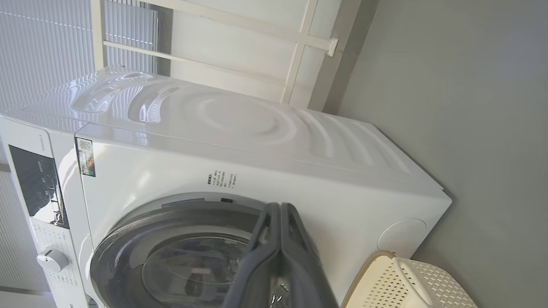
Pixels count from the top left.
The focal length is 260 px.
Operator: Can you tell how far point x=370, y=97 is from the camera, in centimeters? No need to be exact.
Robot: 97 centimeters.
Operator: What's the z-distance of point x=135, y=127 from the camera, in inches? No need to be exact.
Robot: 17 inches.
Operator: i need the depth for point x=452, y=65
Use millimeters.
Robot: 612 millimeters.
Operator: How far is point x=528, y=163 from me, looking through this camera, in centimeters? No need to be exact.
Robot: 41 centimeters.
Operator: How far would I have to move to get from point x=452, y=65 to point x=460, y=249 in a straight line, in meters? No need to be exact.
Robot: 0.41 meters.
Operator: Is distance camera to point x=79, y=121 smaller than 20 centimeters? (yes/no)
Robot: No.
